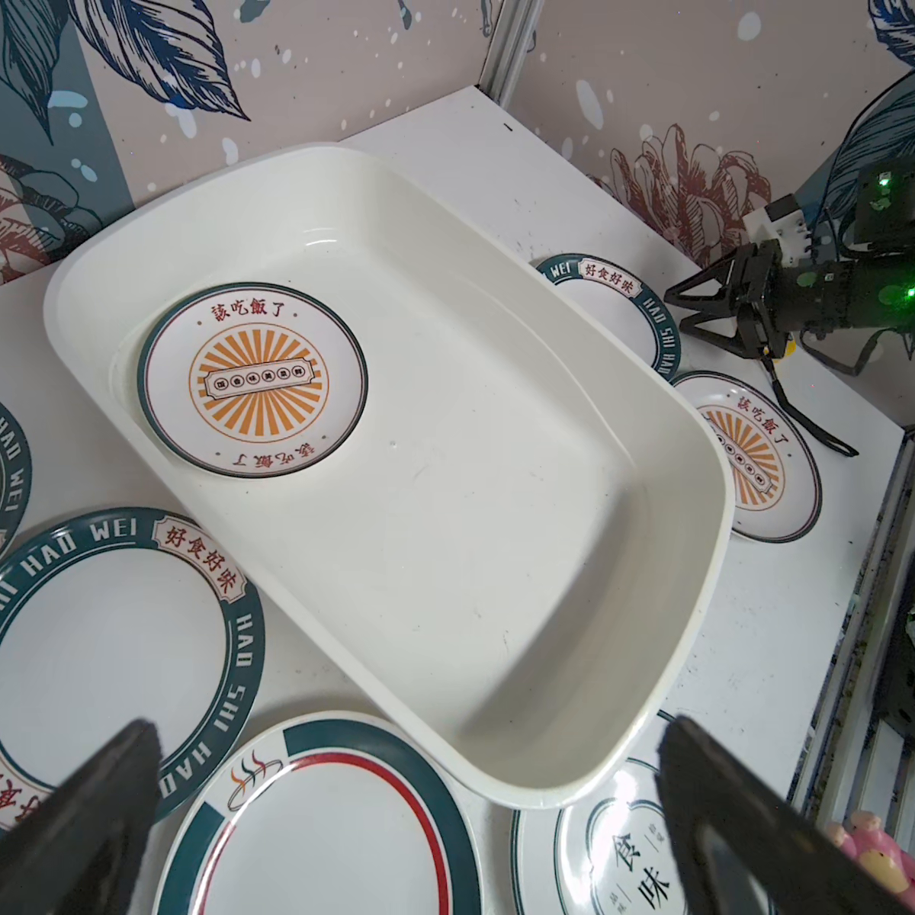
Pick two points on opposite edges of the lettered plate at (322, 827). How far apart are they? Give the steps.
Physical size ≈ 15.9 cm
Edge pixels: (188, 813), (461, 813)
Size in pixels = 461 − 188 = 273 px
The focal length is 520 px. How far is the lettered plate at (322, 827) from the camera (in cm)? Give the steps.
Depth = focal length × physical size / size in pixels = 520 × 15.9 / 273 = 30.3 cm
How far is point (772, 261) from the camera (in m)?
0.479
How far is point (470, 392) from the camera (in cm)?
48.2
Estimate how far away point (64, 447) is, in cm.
37.4
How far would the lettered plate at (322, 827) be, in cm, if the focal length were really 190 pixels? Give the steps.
Depth = focal length × physical size / size in pixels = 190 × 15.9 / 273 = 11.1 cm
